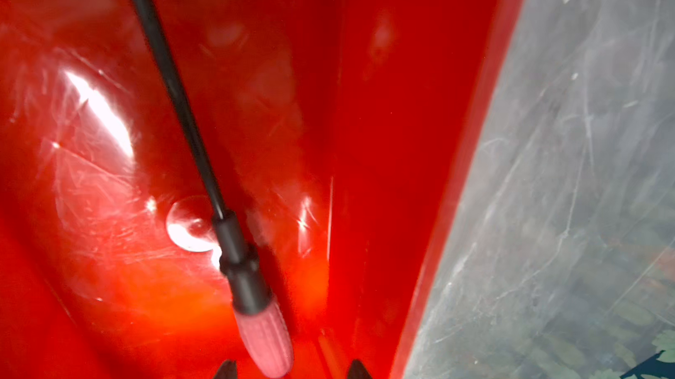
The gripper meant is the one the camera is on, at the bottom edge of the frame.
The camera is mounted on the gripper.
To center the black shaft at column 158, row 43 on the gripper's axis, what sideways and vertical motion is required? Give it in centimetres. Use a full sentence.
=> Aligning the claw with the black shaft at column 158, row 43 in the gripper frame takes 3.8 cm to the left and 9.3 cm up.
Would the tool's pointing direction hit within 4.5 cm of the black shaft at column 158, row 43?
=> No
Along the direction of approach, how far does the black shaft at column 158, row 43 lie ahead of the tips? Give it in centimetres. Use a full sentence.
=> In the pointing direction, the distance still to close between the jaws and the black shaft at column 158, row 43 is 2.3 cm.
